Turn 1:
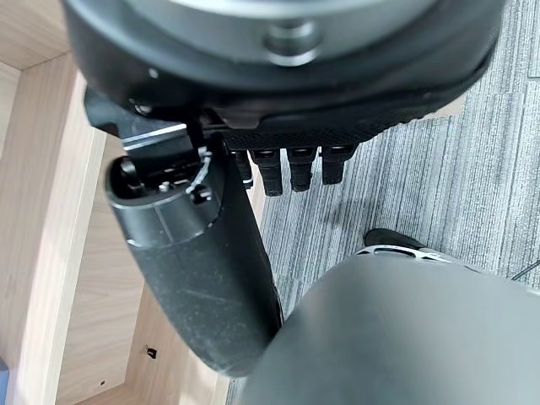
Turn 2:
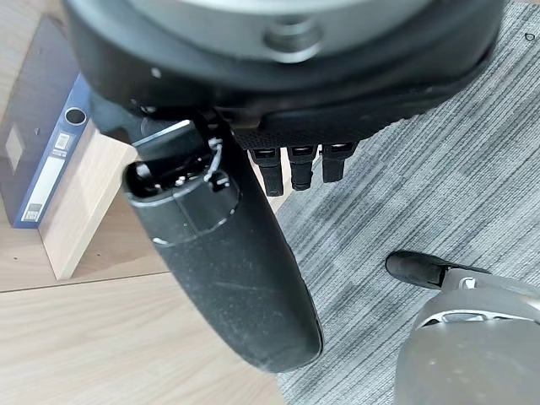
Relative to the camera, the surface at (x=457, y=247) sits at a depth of 53 cm.
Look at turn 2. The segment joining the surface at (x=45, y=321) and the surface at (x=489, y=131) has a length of 84 cm.
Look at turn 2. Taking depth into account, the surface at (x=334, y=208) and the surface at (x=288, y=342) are 60 cm apart.
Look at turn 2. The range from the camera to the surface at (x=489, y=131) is 51 cm.
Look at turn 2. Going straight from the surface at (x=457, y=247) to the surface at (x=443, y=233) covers 4 cm.
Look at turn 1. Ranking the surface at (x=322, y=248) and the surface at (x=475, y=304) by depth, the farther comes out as the surface at (x=322, y=248).
